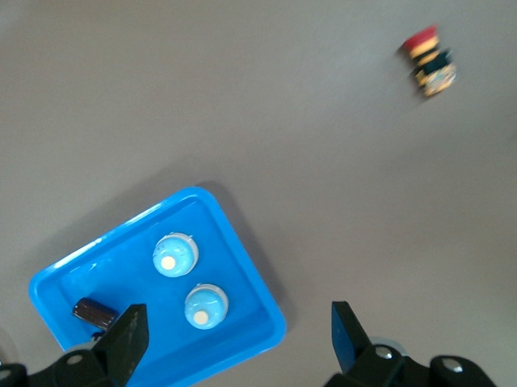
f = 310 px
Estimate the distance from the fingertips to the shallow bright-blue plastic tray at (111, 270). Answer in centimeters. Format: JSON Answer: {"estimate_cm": 38.9}
